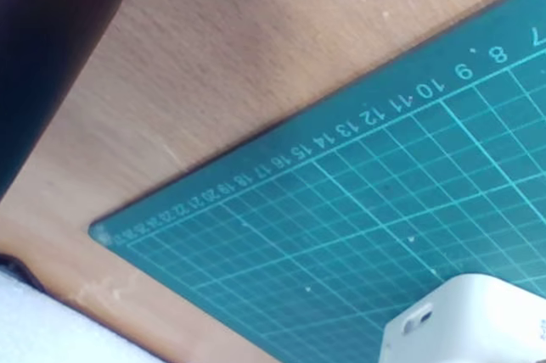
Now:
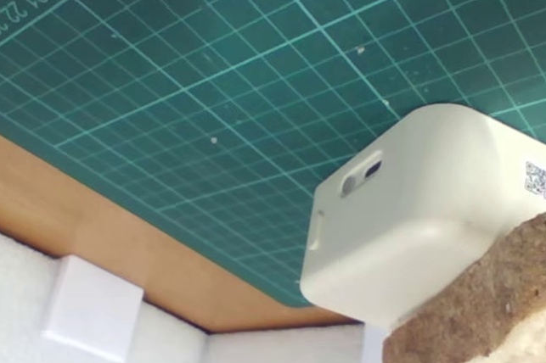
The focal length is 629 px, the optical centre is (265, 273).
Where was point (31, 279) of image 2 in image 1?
out of view
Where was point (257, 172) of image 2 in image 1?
[340, 312]
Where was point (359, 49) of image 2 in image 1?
[410, 239]
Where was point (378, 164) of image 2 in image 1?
[429, 313]
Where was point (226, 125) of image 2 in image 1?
[317, 280]
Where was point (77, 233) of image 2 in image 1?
[196, 349]
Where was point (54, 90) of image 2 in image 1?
[199, 254]
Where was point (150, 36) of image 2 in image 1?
[268, 226]
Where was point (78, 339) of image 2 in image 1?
out of view
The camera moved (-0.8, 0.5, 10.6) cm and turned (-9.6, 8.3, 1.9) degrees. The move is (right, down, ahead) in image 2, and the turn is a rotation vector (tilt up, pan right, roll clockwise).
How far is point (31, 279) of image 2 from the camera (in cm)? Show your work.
Match in image 1: out of view, so can't triangulate
Estimated depth ≈ 48.5 cm
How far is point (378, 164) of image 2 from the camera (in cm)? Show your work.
Match in image 1: (429, 313)
Lens distortion: small
Corrected for the turn = (429, 313) rotated by (9.6, -8.3, -1.9) degrees = (334, 204)
Parallax in x = 334 - 378 = -44 px
Pixels from centre = 334 - 265 = 69 px
Depth = (focal length · move right - pixels from centre · move ahead) / parallax = (629 · (-0.8) - 69 · 10.6) / (-44) = (-503.2 - 731.4) / (-44) = -1234.6 / (-44) = 28.1 cm
